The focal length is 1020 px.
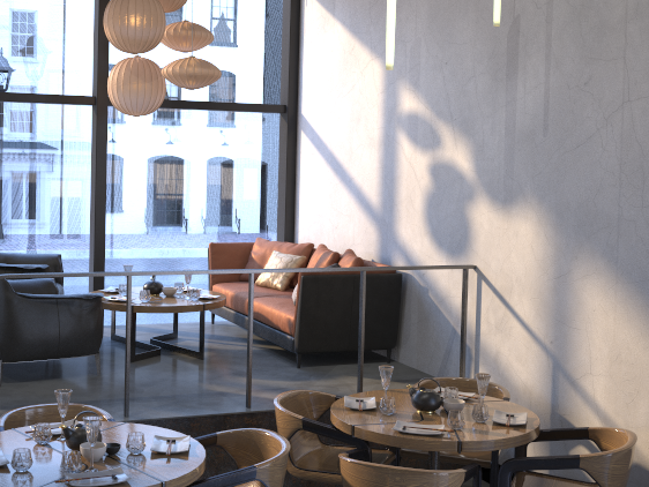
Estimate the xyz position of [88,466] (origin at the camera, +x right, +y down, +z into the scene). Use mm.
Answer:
(-1005, 949, 4369)

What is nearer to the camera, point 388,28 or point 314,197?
point 388,28

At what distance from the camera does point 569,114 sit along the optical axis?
599 cm

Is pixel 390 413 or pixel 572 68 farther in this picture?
pixel 572 68

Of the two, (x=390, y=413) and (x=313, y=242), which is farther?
(x=313, y=242)

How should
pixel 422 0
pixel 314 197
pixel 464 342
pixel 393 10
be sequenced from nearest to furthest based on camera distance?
pixel 393 10
pixel 464 342
pixel 422 0
pixel 314 197

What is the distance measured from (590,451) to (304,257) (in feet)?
11.7

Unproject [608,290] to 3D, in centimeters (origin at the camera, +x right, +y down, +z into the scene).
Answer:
(156, 25, 573)

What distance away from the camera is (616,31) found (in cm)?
562

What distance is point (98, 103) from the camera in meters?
8.89

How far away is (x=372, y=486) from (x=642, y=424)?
1742 mm

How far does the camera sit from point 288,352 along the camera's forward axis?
814cm

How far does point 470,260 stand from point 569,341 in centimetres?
113

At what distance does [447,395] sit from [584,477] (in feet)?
3.18

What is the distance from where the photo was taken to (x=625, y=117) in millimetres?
5569

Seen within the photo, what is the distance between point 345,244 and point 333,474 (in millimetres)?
3519

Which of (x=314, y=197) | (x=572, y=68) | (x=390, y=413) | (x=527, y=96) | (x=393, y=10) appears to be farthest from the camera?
(x=314, y=197)

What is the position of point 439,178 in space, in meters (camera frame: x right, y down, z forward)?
(0.82, -0.47, 7.33)

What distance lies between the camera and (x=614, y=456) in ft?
16.2

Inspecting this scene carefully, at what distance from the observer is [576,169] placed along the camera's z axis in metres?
5.95

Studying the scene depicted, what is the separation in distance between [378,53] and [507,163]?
202 cm

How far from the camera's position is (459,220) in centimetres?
711

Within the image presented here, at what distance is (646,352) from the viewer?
547 centimetres
